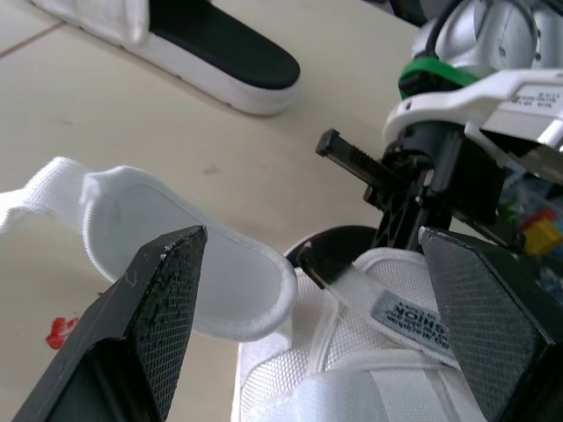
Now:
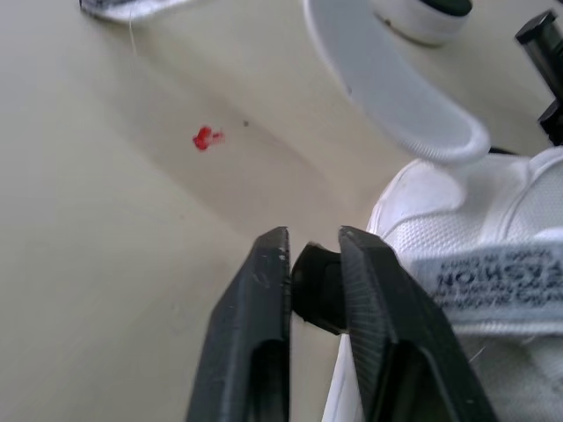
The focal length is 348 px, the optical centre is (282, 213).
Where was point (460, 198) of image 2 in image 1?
[289, 340]
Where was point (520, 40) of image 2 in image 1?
[320, 154]
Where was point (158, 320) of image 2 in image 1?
out of view
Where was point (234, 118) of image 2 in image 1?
[86, 293]
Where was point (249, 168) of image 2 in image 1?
hidden
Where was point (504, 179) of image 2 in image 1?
[321, 310]
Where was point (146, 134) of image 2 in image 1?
out of view
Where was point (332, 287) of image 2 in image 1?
out of view
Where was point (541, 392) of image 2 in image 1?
out of view
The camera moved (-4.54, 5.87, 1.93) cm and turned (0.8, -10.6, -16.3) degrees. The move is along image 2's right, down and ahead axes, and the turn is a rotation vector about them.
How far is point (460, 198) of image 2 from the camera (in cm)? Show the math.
Same point in image 1: (289, 340)
Lens distortion: small
Without the rotation = (289, 340) rotated by (-0.8, 10.6, 16.3) degrees = (316, 353)
Parallax in y = 353 - 198 = 155 px
Pixels from centre = 353 - 213 = 140 px
Depth = (focal length * move down - pixels from centre * move ahead) / parallax = (348 * 5.87 - 140 * 1.93) / 155 = (2042.76 - 270.2) / 155 = 1772.56 / 155 = 11.4 cm
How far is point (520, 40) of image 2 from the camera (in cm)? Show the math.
Same point in image 1: (320, 154)
Lens distortion: small
Without the rotation = (320, 154) rotated by (-0.8, 10.6, 16.3) degrees = (402, 179)
Parallax in y = 179 - 40 = 139 px
Pixels from centre = 179 - 213 = -34 px
Depth = (focal length * move down - pixels from centre * move ahead) / parallax = (348 * 5.87 - (-34) * 1.93) / 139 = (2042.76 - (-65.62)) / 139 = 2108.38 / 139 = 15.2 cm
